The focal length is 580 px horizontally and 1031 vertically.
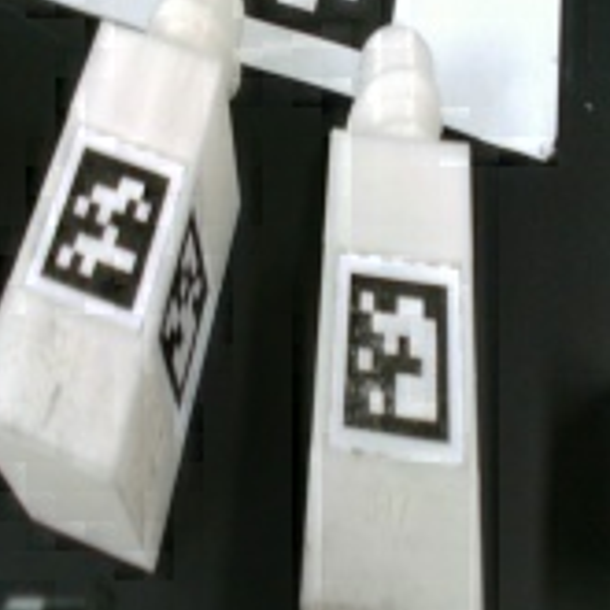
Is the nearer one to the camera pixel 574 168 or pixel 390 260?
pixel 390 260

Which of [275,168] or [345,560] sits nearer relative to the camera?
[345,560]

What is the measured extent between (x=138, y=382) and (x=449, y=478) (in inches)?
2.30

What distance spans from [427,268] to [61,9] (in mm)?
129

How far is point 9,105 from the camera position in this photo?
0.173m

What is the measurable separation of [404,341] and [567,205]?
0.233 feet

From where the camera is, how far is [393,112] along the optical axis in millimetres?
134

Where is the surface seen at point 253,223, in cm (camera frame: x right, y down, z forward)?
(-1.4, -1.2, 15.8)

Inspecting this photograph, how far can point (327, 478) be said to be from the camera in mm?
104

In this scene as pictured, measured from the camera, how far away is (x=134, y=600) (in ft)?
0.420

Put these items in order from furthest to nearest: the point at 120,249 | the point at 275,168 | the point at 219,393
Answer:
1. the point at 275,168
2. the point at 219,393
3. the point at 120,249

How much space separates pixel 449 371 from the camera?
0.360 feet

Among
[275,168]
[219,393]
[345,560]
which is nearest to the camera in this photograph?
[345,560]

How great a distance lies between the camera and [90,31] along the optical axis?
18.1 centimetres

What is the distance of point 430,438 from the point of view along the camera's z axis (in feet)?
0.346

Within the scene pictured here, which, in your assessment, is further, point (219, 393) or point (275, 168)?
point (275, 168)

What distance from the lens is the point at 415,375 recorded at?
4.32 inches

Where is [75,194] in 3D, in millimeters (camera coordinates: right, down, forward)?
(-48, -13, 126)

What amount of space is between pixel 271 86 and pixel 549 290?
8.4cm

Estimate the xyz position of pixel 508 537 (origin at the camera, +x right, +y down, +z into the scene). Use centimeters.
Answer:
(4.6, 3.0, 12.9)

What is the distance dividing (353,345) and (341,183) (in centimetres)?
2.3

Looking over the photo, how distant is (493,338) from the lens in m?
0.145
